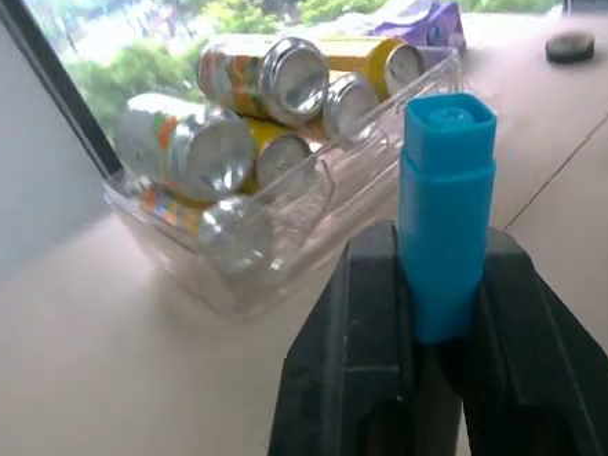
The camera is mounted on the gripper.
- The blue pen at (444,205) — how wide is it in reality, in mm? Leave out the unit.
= 11
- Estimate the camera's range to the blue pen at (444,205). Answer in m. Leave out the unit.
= 0.066
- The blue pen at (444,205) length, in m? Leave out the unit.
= 0.034
